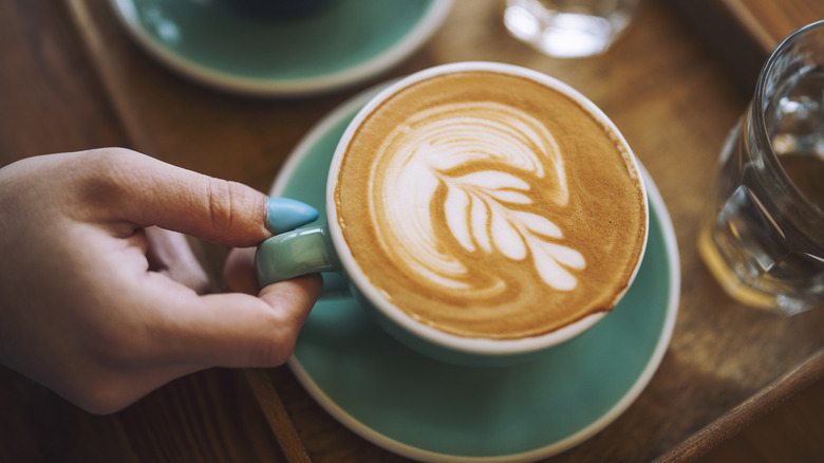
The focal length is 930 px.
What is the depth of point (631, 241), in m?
0.309
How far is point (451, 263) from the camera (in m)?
0.305
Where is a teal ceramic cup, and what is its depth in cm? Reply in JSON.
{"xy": [373, 297], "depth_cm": 29.6}
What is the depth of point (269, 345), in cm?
30.4
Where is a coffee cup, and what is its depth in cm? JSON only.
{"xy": [478, 215], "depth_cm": 31.3}
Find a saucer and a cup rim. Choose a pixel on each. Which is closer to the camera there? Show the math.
Saucer: pixel (478, 394), depth ≈ 33.1 cm
Cup rim: pixel (406, 318), depth ≈ 29.3 cm
Comparison: 29.3 < 33.1
Closer to the camera: cup rim
